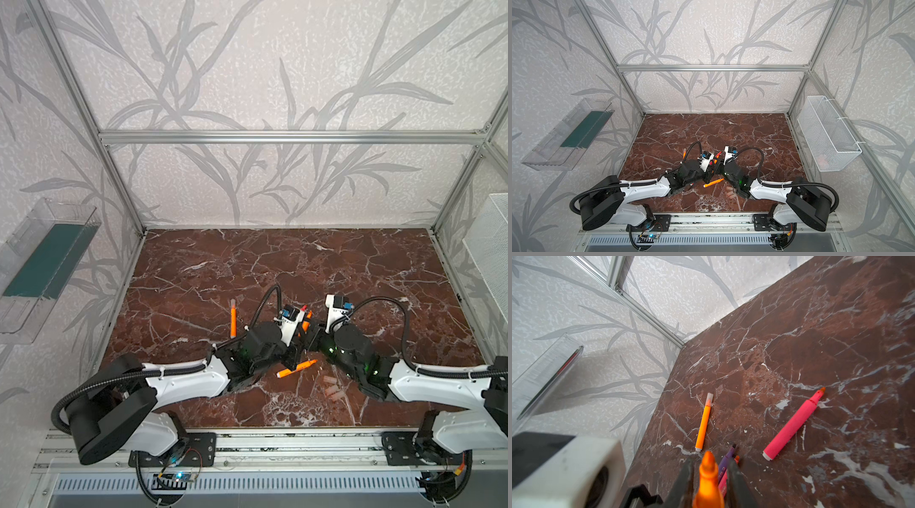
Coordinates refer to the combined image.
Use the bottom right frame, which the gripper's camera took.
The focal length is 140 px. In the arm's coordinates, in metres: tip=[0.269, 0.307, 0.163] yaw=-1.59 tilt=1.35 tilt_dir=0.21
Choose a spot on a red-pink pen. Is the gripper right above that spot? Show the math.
Red-pink pen: at (793, 424)
Going straight down, the gripper lands at: (714, 467)
Gap right in the image ≈ 0.032 m
Gap up in the image ≈ 0.070 m
Image right, in the arm's axes = (cos(yaw), sin(yaw)) = (cos(-1.59), sin(-1.59)) = (-0.019, -1.000)
Image up, in the arm's axes = (-sin(yaw), cos(yaw)) = (1.000, -0.019)
Move = gap right * image right + gap up * image up = 0.032 * (-0.019, -1.000) + 0.070 * (1.000, -0.019) = (0.069, -0.033) m
Target = tip + move = (0.269, 0.307) + (0.069, -0.033) = (0.338, 0.274) m
Distance to move = sqrt(0.069^2 + (-0.033)^2) = 0.076 m
Lined up (within 0.02 m)? 0.076 >= 0.02, so no
